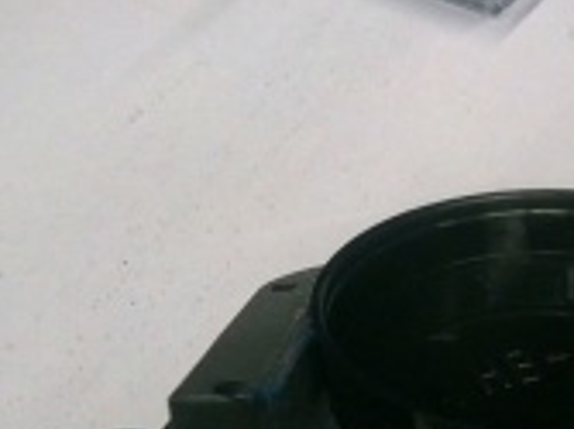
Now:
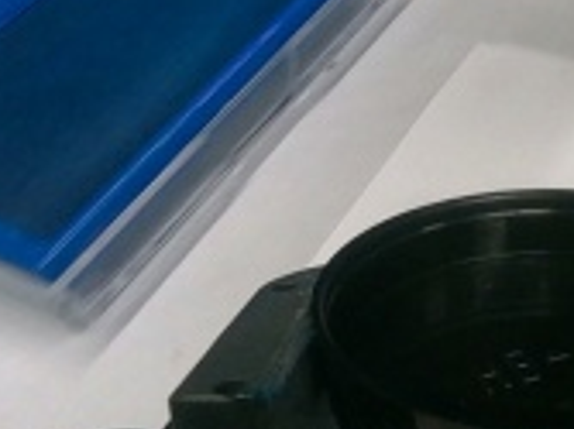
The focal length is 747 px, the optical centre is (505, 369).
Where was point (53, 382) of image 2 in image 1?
[477, 48]
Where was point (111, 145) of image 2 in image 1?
out of view
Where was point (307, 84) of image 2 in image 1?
out of view
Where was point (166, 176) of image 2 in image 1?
out of view
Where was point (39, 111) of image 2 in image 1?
out of view
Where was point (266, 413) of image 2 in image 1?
on the gripper
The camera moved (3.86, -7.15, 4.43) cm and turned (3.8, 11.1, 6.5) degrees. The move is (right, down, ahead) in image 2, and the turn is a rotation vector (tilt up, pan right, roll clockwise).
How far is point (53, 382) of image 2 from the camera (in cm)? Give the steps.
Match in image 1: (477, 48)
Lens distortion: small
Corrected for the turn = (477, 48) rotated by (-3.8, -11.1, -6.5) degrees = (298, 110)
Parallax in y = 110 - 382 = -272 px
Pixels from centre = 110 - 369 = -259 px
Depth = (focal length · move down - pixels from centre · move ahead) / parallax = (747 · (-7.15) - (-259) · 4.43) / (-272) = (-5341.05 - (-1147.37)) / (-272) = -4193.68 / (-272) = 15.4 cm
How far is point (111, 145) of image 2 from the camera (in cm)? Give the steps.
Match in image 1: out of view, so can't triangulate
Estimated depth ≈ 16.8 cm
